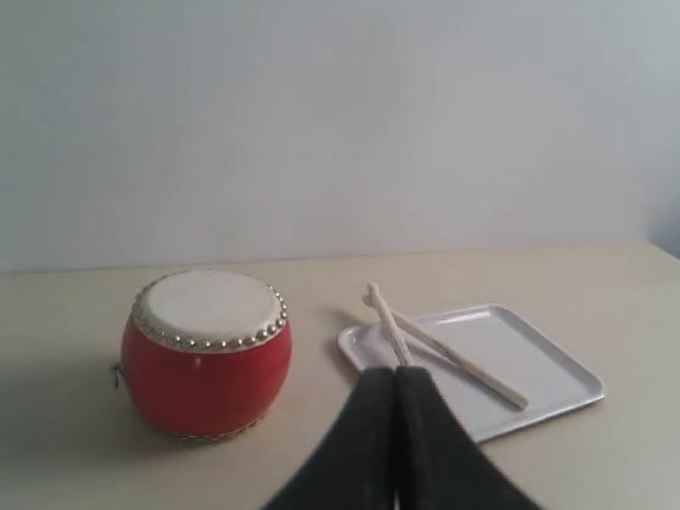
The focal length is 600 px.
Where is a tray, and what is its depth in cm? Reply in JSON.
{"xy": [489, 334], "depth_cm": 73.4}
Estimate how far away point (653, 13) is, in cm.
88.2
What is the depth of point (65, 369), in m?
0.551
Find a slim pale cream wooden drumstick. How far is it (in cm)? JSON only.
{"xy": [494, 382], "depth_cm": 63.1}
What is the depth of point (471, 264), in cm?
90.8
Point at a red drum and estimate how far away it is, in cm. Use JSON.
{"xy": [207, 345], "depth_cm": 45.7}
